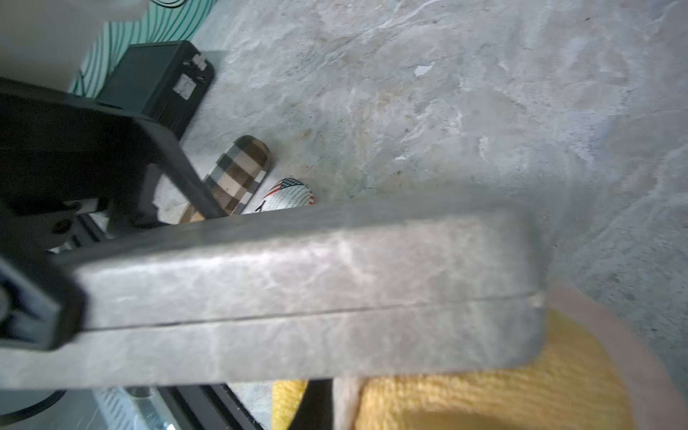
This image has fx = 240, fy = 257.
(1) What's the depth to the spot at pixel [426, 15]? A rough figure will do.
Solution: 33 centimetres.
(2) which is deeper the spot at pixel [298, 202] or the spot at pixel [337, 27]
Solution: The spot at pixel [337, 27].
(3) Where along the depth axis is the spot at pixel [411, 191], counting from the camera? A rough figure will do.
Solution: 25 centimetres.
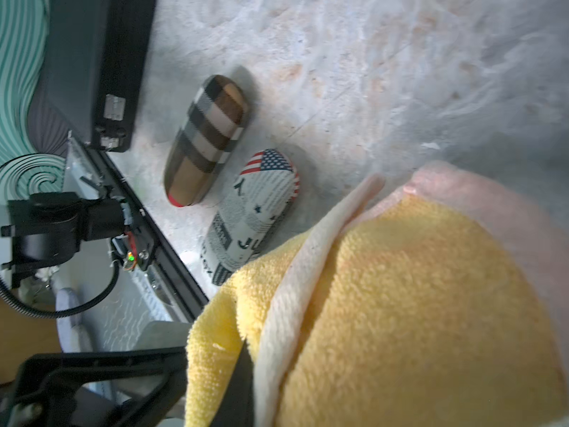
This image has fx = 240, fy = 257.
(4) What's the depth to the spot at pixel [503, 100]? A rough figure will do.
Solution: 16 centimetres.
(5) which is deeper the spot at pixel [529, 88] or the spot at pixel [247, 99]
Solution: The spot at pixel [247, 99].
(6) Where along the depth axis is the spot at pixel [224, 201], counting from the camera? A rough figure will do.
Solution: 25 centimetres.
